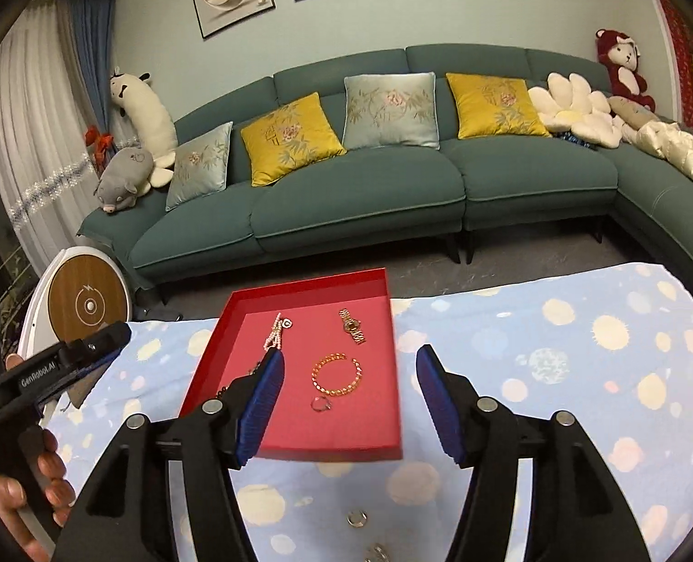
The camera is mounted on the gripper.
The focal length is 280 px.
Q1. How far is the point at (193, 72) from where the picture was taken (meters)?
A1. about 1.188 m

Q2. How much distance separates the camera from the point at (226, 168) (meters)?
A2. about 1.169 m

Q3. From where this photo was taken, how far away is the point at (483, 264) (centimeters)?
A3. about 97.1 cm

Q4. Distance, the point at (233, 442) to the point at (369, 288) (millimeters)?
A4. about 339 mm

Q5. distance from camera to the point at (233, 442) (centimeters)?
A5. about 6.5 cm

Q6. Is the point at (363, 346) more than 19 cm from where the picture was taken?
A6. yep

